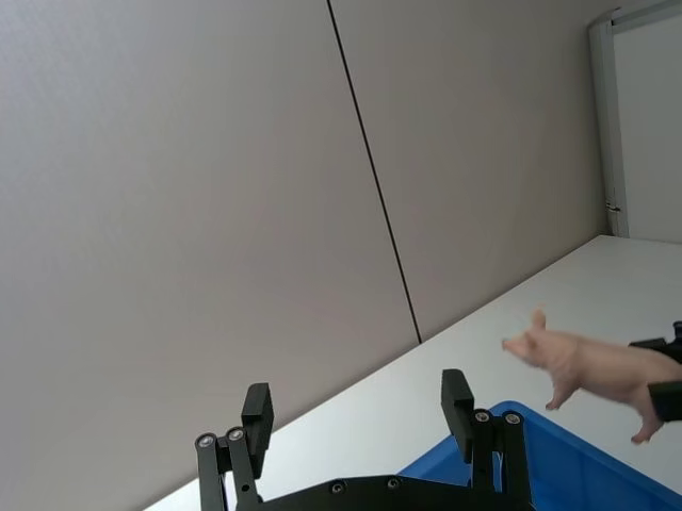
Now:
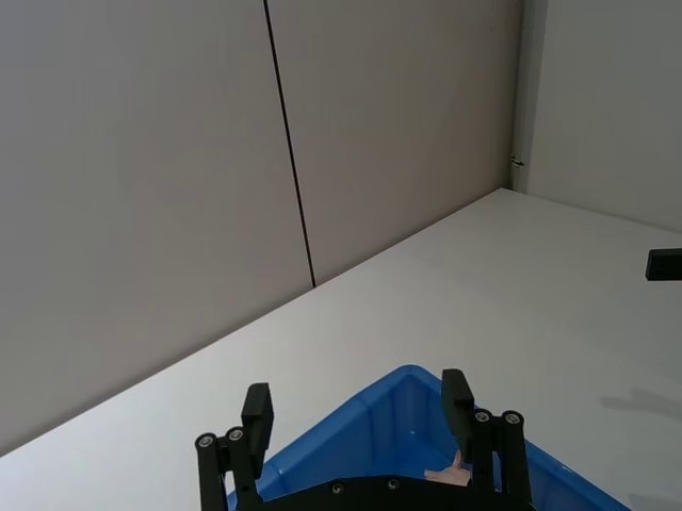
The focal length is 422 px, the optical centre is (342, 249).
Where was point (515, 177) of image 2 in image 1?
[613, 222]
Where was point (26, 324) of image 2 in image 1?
[199, 377]
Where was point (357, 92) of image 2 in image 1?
[441, 169]
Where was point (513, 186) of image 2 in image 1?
[613, 232]
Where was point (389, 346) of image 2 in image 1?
[494, 392]
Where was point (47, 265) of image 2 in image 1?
[213, 331]
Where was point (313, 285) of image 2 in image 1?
[419, 342]
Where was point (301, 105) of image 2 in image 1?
[393, 187]
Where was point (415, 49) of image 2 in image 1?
[489, 125]
